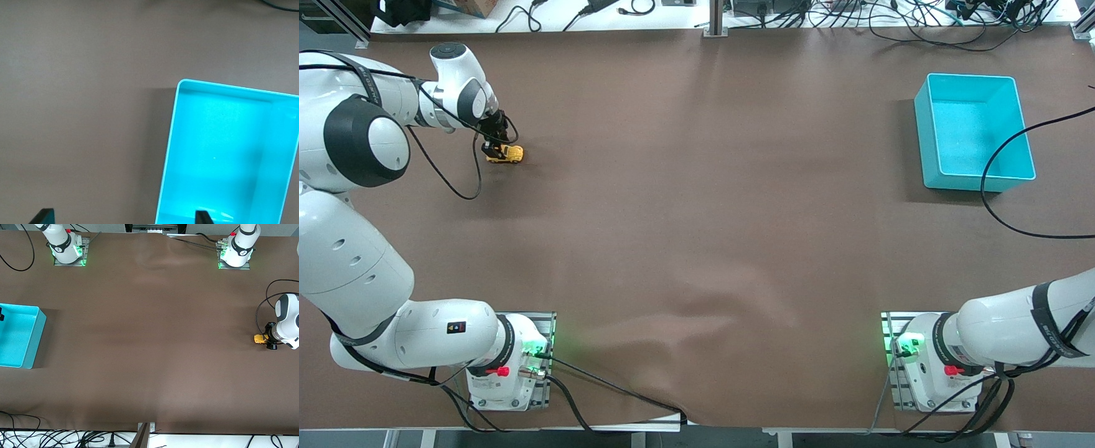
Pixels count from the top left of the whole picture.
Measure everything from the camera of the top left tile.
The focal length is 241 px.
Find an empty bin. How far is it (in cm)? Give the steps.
Location: (240, 90)
Endpoints: (165, 158), (290, 178)
Span in pixels = √((290 − 165)² + (178 − 158)²) = 127 px
Physical span ≈ 25.3 cm
Depth = focal length × physical span / span in pixels = 241 × 25.3 / 127 = 48.0 cm
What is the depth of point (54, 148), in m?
0.563
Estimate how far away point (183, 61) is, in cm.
53.4
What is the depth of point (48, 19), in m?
0.530
